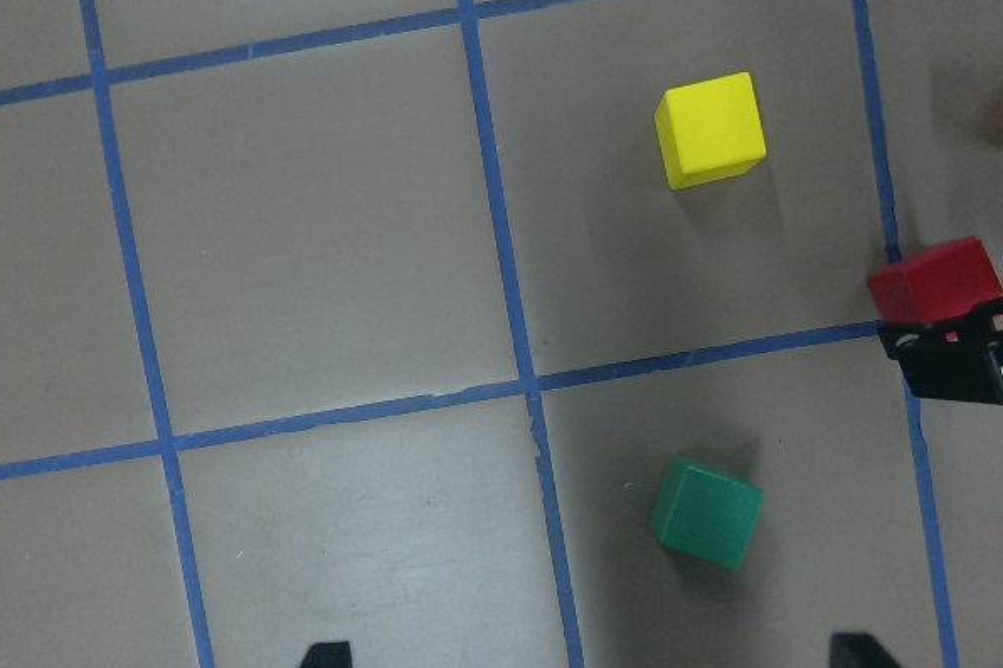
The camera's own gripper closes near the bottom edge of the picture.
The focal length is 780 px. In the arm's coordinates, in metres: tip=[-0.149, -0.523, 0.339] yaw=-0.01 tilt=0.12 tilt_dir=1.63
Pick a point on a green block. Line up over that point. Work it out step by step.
Green block: at (705, 515)
Where the gripper would land: (553, 465)
Error right in the image ≈ 0.086 m
Error up in the image ≈ -0.025 m
Image right, in the arm's axes = (cos(yaw), sin(yaw)) = (cos(-0.01), sin(-0.01)) = (1.000, -0.010)
Image up, in the arm's axes = (-sin(yaw), cos(yaw)) = (0.010, 1.000)
Move = error right × image right + error up × image up = 0.086 × (1.000, -0.010) + (-0.025) × (0.010, 1.000) = (0.086, -0.026) m
New position = tip + move = (-0.149, -0.523) + (0.086, -0.026) = (-0.063, -0.549) m
Length of the move = √(0.086² + (-0.026)²) = 0.090 m
Already lined up (within 0.02 m)? 0.090 ≥ 0.02, so no
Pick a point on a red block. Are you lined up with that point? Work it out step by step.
Red block: at (936, 283)
Where the gripper would land: (553, 465)
Error right in the image ≈ 0.219 m
Error up in the image ≈ 0.105 m
Image right, in the arm's axes = (cos(yaw), sin(yaw)) = (cos(-0.01), sin(-0.01)) = (1.000, -0.010)
Image up, in the arm's axes = (-sin(yaw), cos(yaw)) = (0.010, 1.000)
Move = error right × image right + error up × image up = 0.219 × (1.000, -0.010) + 0.105 × (0.010, 1.000) = (0.220, 0.103) m
New position = tip + move = (-0.149, -0.523) + (0.220, 0.103) = (0.071, -0.420) m
Length of the move = √(0.220² + 0.103²) = 0.243 m
Lined up (within 0.02 m)? 0.243 ≥ 0.02, so no
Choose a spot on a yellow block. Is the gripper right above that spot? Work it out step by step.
Yellow block: at (709, 127)
Where the gripper would land: (553, 465)
Error right in the image ≈ 0.092 m
Error up in the image ≈ 0.198 m
Image right, in the arm's axes = (cos(yaw), sin(yaw)) = (cos(-0.01), sin(-0.01)) = (1.000, -0.010)
Image up, in the arm's axes = (-sin(yaw), cos(yaw)) = (0.010, 1.000)
Move = error right × image right + error up × image up = 0.092 × (1.000, -0.010) + 0.198 × (0.010, 1.000) = (0.094, 0.197) m
New position = tip + move = (-0.149, -0.523) + (0.094, 0.197) = (-0.055, -0.326) m
Length of the move = √(0.094² + 0.197²) = 0.218 m
Lined up (within 0.02 m)? 0.218 ≥ 0.02, so no
